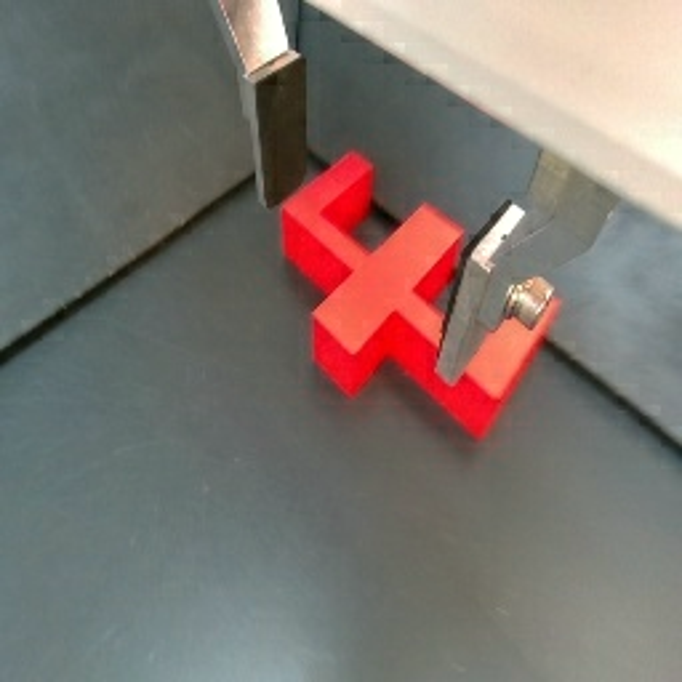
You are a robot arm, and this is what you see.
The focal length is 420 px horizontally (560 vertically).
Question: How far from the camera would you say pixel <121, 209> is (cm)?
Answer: 26.8 cm

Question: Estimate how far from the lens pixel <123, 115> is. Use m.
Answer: 0.266 m

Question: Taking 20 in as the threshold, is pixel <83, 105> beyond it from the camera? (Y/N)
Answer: N

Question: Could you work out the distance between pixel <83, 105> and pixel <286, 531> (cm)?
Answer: 22.6 cm

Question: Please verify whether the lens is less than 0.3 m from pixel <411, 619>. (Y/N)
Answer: Y

